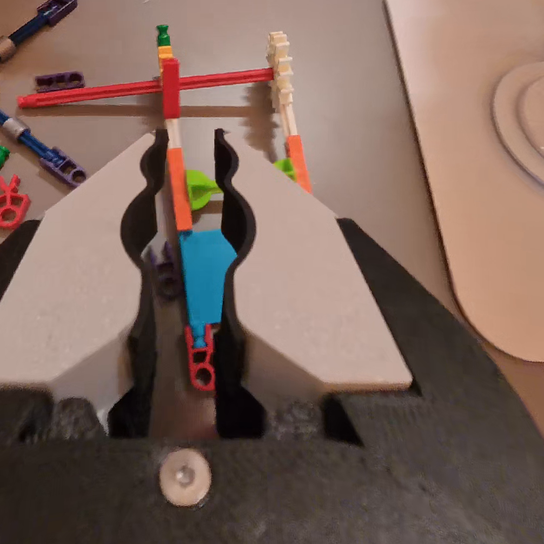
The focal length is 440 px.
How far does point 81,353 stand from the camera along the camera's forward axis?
6.6cm

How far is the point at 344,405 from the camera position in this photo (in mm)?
70

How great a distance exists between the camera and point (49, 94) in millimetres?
175

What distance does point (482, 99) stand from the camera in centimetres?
24.9

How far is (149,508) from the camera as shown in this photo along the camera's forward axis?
2.05 inches

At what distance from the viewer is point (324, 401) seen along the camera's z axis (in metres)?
0.07

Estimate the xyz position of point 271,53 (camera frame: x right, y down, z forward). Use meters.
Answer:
(-0.001, -0.105, 0.193)

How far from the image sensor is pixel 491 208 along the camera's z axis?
23.4 centimetres

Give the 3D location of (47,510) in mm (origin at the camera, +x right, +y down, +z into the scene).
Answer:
(-25, 25, 50)

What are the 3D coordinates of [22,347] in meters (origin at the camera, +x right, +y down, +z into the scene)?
(-0.039, 0.011, 0.065)

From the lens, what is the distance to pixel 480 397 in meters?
0.07

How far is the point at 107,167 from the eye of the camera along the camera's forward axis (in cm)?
10.1
